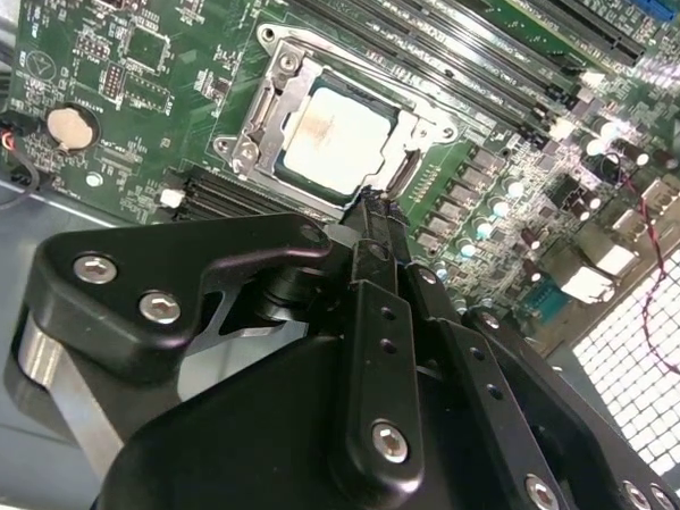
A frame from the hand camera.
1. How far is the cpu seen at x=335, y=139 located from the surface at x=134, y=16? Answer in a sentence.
They're about 9.9 centimeters apart.
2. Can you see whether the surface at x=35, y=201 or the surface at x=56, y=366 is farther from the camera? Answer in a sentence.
The surface at x=35, y=201 sits farther back.
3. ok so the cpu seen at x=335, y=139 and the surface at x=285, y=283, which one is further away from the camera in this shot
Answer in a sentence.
The cpu seen at x=335, y=139 is further.
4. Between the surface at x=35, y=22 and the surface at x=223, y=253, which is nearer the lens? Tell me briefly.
the surface at x=223, y=253
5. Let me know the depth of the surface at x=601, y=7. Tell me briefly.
18.7 centimeters from the camera.
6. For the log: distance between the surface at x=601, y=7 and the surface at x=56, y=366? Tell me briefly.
Just about 23.1 centimeters.
